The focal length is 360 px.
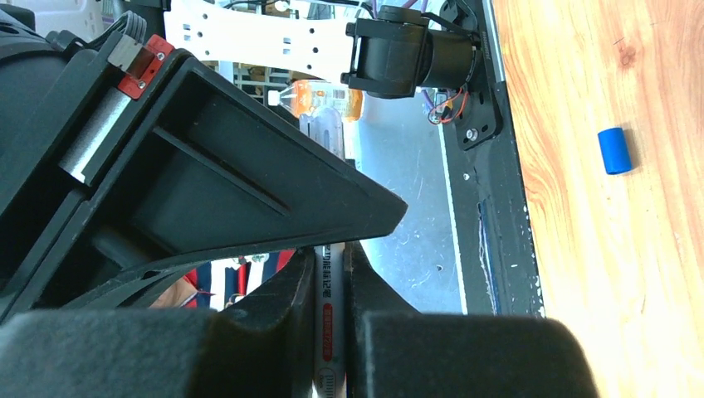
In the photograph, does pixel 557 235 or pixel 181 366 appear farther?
pixel 557 235

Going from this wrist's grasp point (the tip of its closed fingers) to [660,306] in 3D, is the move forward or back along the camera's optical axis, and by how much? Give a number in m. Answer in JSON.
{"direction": "forward", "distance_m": 0.084}

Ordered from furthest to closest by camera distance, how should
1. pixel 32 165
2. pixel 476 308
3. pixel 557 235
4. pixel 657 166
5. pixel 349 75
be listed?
pixel 476 308 > pixel 349 75 > pixel 557 235 > pixel 657 166 > pixel 32 165

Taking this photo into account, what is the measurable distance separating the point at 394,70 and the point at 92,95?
298mm

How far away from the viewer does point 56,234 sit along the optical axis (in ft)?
0.33

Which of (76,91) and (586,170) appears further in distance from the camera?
(586,170)

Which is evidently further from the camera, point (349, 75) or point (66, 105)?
point (349, 75)

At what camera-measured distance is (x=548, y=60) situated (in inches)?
12.44

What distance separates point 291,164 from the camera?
114mm

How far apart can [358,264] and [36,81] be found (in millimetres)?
116

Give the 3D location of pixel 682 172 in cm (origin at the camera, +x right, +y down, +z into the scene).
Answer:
(20.7, -1.5, 22.0)

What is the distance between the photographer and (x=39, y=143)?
0.318ft

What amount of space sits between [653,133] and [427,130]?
0.30 metres

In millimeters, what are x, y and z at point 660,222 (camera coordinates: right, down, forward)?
(205, 17, 232)

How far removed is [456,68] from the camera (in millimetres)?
393

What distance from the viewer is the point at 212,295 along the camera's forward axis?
1.06m

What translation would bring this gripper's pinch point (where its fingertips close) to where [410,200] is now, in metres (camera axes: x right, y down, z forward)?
(0.105, -0.014, 0.426)

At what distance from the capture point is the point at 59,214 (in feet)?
0.34

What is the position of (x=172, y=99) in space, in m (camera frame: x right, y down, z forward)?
(-0.052, -0.029, 0.105)

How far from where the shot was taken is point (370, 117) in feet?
2.45

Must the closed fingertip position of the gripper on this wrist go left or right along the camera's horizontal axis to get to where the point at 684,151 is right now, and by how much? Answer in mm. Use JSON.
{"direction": "right", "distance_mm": 214}

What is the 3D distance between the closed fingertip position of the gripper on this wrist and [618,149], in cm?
22.4

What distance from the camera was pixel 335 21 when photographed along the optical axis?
348 millimetres

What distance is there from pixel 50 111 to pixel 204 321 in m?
0.10

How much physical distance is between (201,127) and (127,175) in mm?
26

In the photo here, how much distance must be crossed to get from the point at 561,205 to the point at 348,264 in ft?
0.89

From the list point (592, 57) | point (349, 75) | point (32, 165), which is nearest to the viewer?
point (32, 165)
